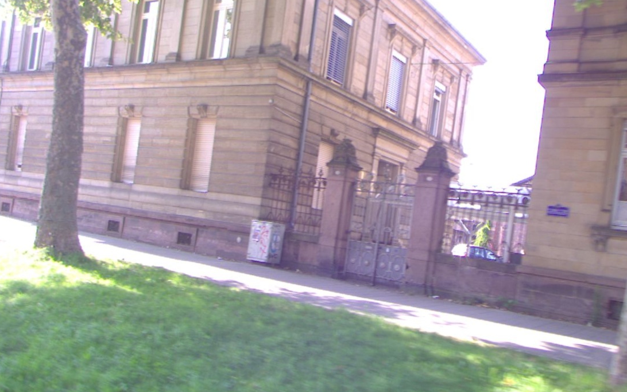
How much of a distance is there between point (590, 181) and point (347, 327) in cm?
628

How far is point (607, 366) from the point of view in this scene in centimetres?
618

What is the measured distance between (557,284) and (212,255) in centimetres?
966

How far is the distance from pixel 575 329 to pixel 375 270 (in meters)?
5.28

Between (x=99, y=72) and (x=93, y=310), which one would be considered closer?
(x=93, y=310)

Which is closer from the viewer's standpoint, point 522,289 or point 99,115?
point 522,289

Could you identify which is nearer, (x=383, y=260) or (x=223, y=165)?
(x=383, y=260)

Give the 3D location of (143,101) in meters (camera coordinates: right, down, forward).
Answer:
(-5.37, -2.87, 19.31)

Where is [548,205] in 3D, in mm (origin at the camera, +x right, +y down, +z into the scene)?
(4748, 178, 10990)

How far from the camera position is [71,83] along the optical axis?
1133 cm

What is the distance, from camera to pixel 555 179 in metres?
11.0

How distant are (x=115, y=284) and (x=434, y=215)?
23.1ft

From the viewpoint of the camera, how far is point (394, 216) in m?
21.5

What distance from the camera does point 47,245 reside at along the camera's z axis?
1100 cm

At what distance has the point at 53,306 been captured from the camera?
6.80 meters

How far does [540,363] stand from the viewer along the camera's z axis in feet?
20.0

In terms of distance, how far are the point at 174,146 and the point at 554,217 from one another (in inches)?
463

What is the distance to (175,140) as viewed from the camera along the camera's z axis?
18135mm

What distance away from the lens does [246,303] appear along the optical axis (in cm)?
802

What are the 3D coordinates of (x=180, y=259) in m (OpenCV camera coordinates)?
(-3.16, 1.49, 14.01)

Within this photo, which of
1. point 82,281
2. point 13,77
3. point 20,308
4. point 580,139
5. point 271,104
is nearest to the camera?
point 20,308

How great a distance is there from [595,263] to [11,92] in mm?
22895

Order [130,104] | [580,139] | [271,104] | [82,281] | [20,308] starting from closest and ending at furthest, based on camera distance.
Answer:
[20,308] < [82,281] < [580,139] < [271,104] < [130,104]
